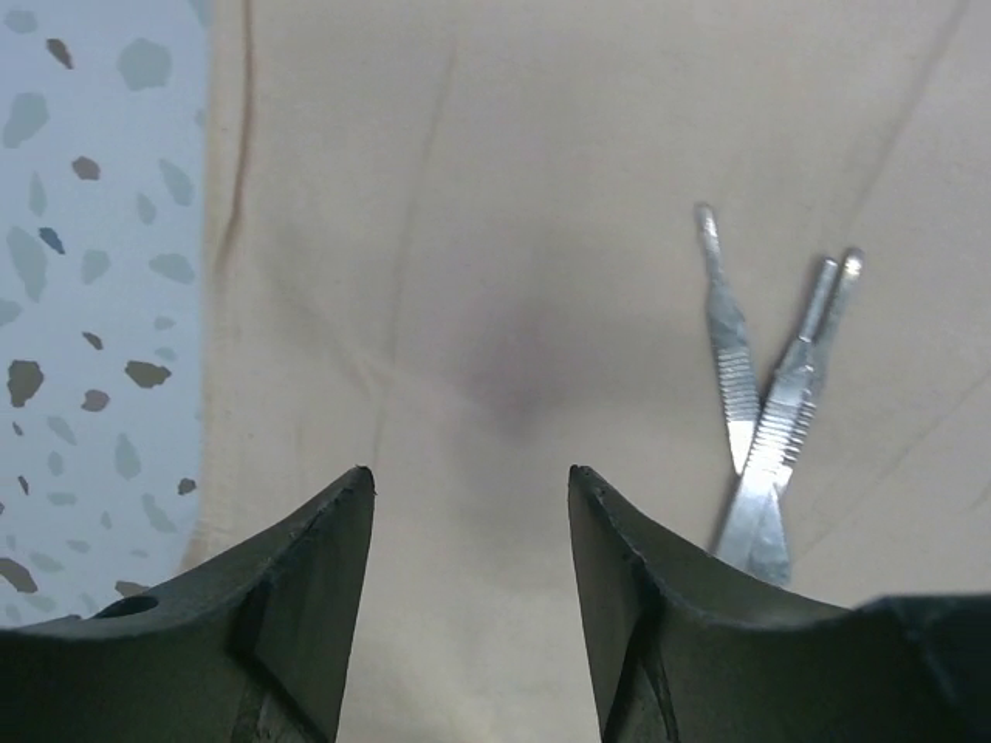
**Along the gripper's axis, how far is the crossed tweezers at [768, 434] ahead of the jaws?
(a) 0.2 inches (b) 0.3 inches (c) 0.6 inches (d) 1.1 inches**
d

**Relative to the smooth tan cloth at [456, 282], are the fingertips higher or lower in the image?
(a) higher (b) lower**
b

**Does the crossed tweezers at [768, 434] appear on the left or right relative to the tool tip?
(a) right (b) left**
a

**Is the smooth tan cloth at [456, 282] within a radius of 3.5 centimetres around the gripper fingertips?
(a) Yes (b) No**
b

